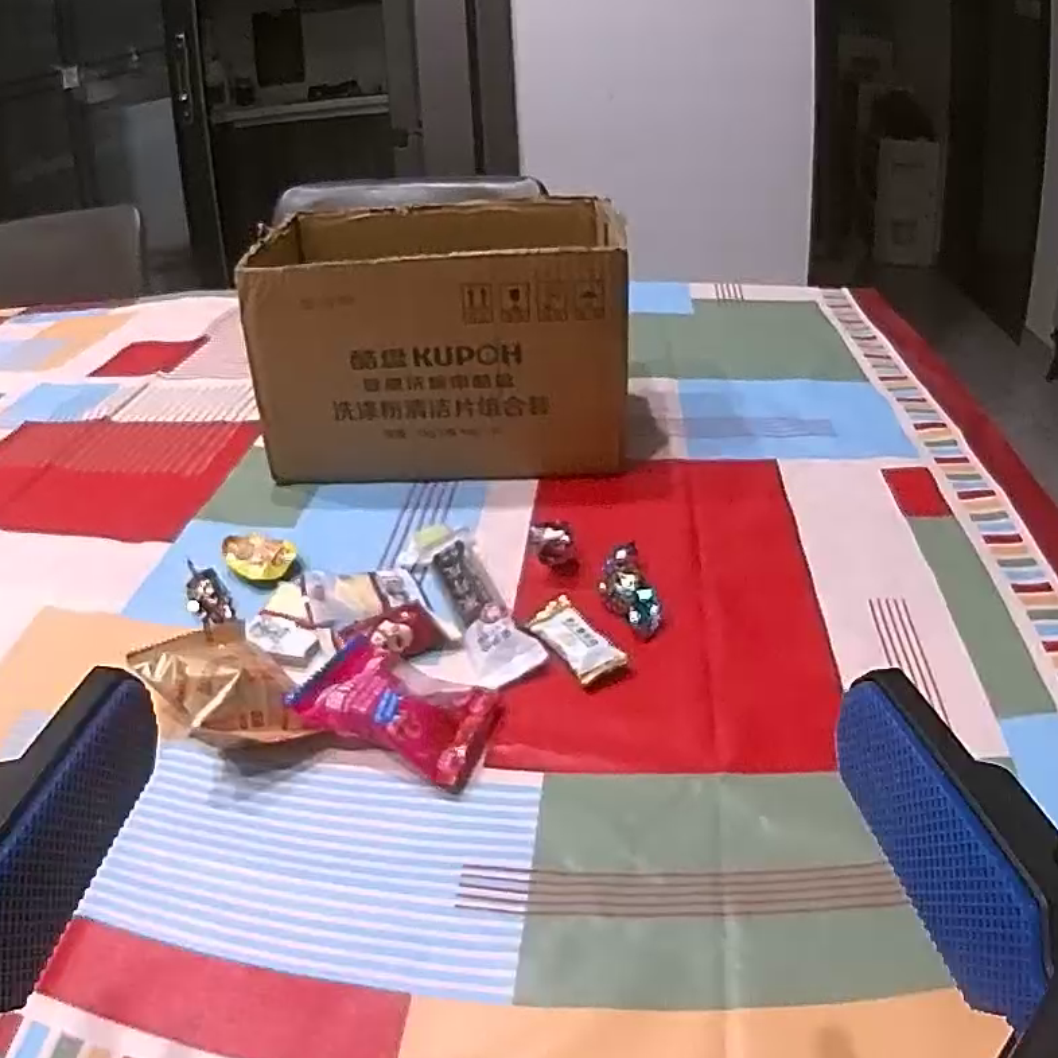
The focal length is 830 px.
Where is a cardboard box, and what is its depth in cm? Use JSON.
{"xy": [443, 339], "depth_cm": 48.5}
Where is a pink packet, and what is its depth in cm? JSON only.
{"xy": [361, 697], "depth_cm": 32.3}
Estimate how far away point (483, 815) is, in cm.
29.9
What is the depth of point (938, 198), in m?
3.277
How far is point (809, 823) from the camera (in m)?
0.279
